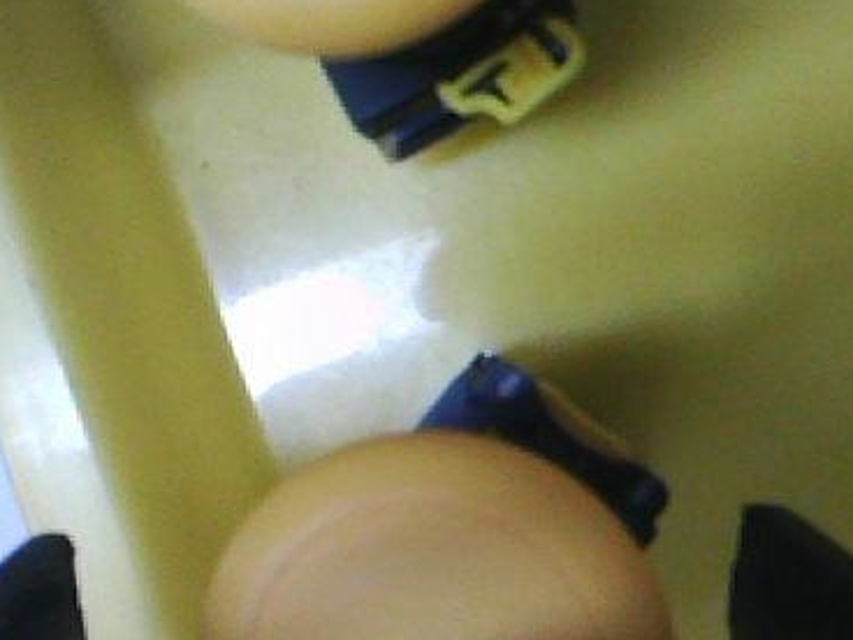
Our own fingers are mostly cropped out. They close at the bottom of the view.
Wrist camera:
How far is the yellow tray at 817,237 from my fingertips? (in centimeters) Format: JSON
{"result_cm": 8.2}
